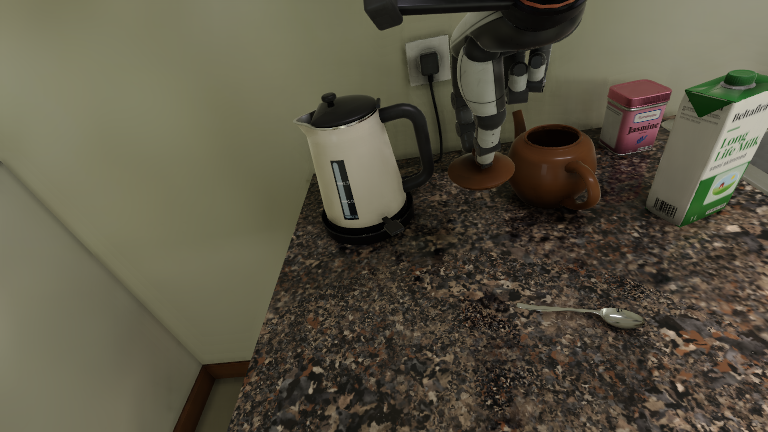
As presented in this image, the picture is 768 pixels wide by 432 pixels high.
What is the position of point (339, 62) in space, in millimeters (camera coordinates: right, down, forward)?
(-90, -311, 693)

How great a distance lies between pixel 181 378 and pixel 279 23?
1326 mm

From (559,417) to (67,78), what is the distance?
104.6 cm

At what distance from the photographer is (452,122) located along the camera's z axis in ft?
2.52

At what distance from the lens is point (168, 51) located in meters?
0.68

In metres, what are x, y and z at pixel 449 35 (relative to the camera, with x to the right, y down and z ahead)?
(0.126, -0.348, 0.661)

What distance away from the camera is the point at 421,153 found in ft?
1.92

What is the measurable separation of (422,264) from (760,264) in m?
0.43

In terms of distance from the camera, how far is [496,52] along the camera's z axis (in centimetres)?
30.1

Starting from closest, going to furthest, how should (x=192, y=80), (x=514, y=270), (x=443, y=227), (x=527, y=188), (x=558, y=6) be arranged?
(x=558, y=6) → (x=514, y=270) → (x=527, y=188) → (x=443, y=227) → (x=192, y=80)

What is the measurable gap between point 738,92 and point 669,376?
339 millimetres

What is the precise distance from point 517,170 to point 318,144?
325 millimetres

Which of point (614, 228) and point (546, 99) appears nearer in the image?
point (614, 228)

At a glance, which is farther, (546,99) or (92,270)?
(92,270)

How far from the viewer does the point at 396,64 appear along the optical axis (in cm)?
69.4

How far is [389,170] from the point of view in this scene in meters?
0.57

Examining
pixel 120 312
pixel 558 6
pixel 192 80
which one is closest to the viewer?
pixel 558 6

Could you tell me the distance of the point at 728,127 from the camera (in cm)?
41.0

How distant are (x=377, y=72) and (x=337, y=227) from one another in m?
0.34

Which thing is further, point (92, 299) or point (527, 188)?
point (92, 299)

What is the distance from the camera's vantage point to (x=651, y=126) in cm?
63.6

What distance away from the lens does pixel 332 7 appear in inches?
24.97

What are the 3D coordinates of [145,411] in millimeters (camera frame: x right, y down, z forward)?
(-796, 652, 1142)
